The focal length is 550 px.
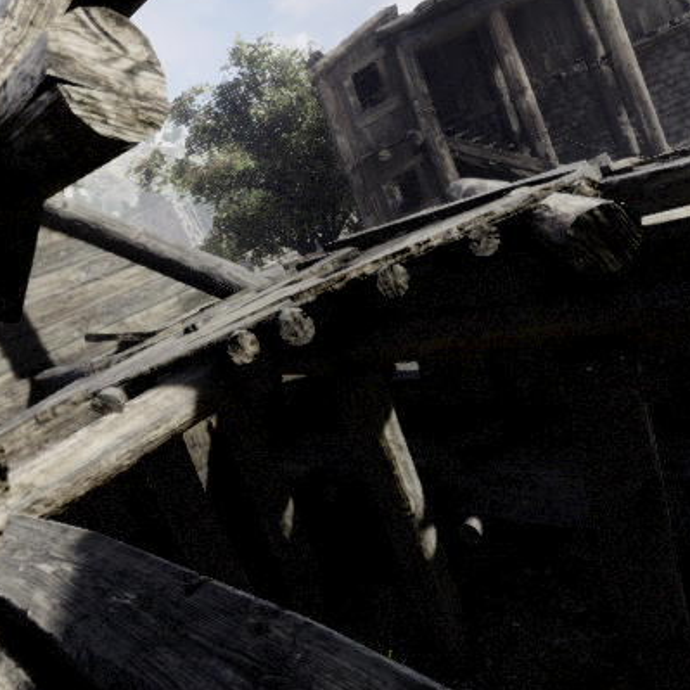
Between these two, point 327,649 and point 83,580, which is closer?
point 327,649

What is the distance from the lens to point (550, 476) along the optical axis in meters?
6.84

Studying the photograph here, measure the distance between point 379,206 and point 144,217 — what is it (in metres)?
64.3

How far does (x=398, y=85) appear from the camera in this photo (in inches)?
579

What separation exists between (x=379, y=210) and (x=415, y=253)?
11.6 m

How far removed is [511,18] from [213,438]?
14.0m

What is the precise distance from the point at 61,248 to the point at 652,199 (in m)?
7.53

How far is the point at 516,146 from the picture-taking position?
1665 centimetres

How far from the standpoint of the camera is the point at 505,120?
16.5 meters

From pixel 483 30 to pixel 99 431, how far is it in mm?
16412

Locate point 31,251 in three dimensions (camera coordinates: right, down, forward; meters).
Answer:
(-1.35, -0.40, 2.21)

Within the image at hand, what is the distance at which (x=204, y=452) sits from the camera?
990cm

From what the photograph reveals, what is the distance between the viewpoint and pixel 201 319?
16.1ft

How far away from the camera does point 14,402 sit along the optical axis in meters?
7.01

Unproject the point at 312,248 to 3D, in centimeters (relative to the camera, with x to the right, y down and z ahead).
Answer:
(-159, -419, 2401)

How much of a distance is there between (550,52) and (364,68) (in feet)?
17.7

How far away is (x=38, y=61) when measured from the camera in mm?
889

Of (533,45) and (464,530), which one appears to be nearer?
(464,530)

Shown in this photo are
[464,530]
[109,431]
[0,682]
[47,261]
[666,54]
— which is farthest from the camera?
[666,54]

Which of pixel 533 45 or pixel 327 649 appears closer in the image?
pixel 327 649

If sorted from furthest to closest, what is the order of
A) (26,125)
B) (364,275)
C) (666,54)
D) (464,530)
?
(666,54) > (464,530) > (364,275) > (26,125)

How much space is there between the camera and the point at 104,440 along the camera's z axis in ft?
11.5

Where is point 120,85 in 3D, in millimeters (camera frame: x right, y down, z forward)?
(-412, -472, 960)
